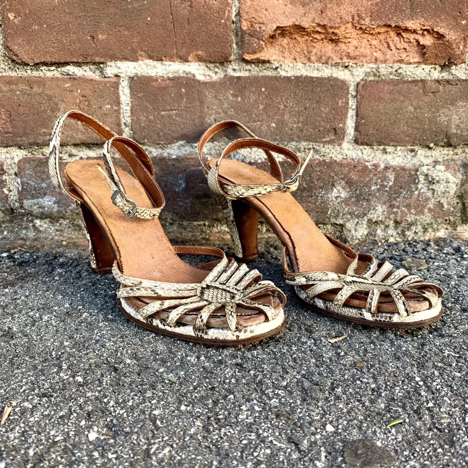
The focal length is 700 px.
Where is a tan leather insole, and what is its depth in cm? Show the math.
Position in the image: (303, 233)
Endpoints: (210, 160), (415, 310)
Span in pixels = sqrt((415 - 210)^2 + (310 - 160)^2) = 254 px
True span ≈ 21.9 cm
Distance = focal length * true span / span in pixels = 700 * 21.9 / 254 = 60.4 cm
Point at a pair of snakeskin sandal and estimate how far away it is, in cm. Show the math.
Position in the image: (226, 281)
Endpoints: (52, 178), (436, 318)
Span in pixels = sqrt((436 - 52)^2 + (318 - 178)^2) = 409 px
True span ≈ 33.2 cm
Distance = focal length * true span / span in pixels = 700 * 33.2 / 409 = 56.8 cm
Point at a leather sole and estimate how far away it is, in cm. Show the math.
Position in the image: (210, 332)
Endpoints: (124, 314), (277, 332)
Span in pixels = sqrt((277 - 124)^2 + (332 - 314)^2) = 154 px
True span ≈ 11.1 cm
Distance = focal length * true span / span in pixels = 700 * 11.1 / 154 = 50.5 cm
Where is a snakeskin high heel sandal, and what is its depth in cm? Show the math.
Position in the image: (309, 246)
Endpoints: (198, 149), (413, 327)
Span in pixels = sqrt((413 - 198)^2 + (327 - 149)^2) = 279 px
True span ≈ 23.3 cm
Distance = focal length * true span / span in pixels = 700 * 23.3 / 279 = 58.5 cm
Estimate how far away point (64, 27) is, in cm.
60.8
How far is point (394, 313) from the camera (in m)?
0.52
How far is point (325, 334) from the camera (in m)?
0.53
